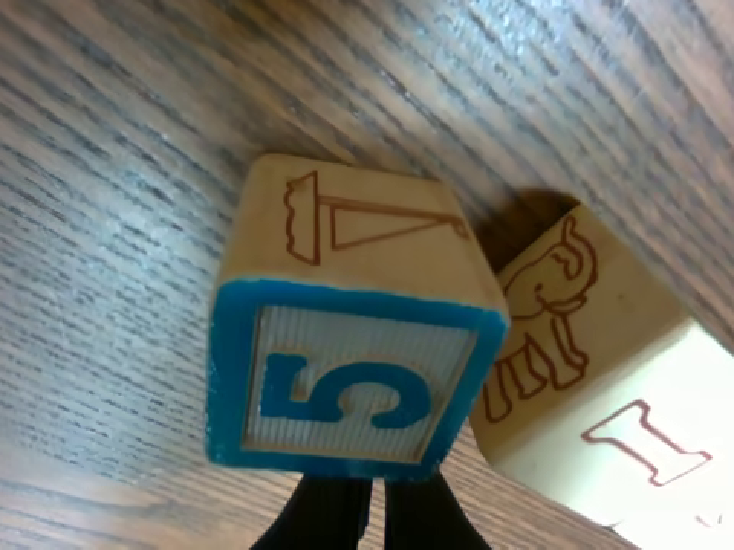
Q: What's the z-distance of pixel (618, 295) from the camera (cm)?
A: 6.1 cm
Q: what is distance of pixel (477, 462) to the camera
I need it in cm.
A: 11.3 cm
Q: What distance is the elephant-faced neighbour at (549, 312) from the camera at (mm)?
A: 67 mm
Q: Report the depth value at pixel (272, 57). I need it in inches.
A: 2.5 in
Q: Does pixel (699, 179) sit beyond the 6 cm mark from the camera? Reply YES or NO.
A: YES
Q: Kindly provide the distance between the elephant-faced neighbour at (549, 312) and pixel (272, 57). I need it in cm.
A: 4.9 cm
